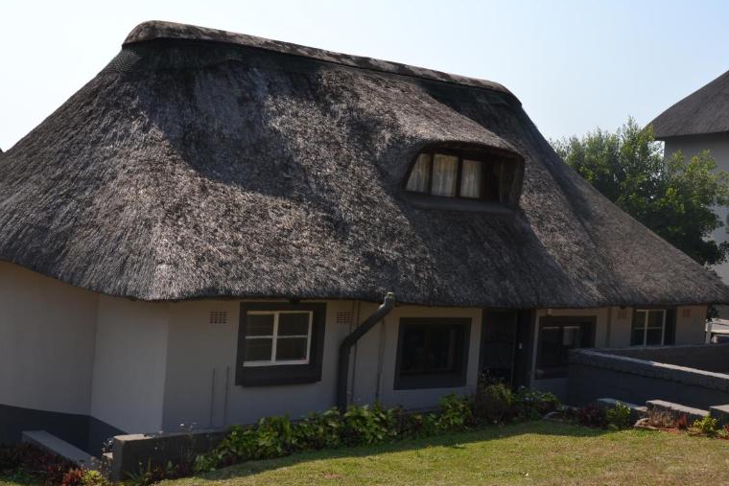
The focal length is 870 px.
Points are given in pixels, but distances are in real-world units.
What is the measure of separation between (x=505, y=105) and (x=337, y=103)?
5.38 meters

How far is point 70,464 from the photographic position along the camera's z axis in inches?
467

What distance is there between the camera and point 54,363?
13.7m

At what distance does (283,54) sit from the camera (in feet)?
54.1

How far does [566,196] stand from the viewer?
18479 millimetres

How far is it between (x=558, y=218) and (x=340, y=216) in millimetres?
5513

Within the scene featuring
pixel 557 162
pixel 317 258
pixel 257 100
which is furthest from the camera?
pixel 557 162

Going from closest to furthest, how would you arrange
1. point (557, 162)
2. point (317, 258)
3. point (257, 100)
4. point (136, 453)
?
point (136, 453) → point (317, 258) → point (257, 100) → point (557, 162)

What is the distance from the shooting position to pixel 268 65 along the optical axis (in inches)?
633

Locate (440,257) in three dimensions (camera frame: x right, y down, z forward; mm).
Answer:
(1252, 235, 14326)

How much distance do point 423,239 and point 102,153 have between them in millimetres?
5287

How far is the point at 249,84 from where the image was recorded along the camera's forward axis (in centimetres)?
1538

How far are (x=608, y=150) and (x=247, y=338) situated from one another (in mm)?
20154

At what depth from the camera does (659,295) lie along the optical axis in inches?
667

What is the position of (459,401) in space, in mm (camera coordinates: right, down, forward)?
(1519, 2520, 13932)

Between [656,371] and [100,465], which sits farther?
[656,371]

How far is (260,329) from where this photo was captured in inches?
510

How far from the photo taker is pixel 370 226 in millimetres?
13922

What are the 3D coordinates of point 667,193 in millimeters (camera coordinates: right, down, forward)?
(9630, -1590, 27818)

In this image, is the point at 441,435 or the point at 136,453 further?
the point at 441,435

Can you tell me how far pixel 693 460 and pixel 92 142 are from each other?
963cm

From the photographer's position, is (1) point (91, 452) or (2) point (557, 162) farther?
(2) point (557, 162)

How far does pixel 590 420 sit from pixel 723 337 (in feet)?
29.7
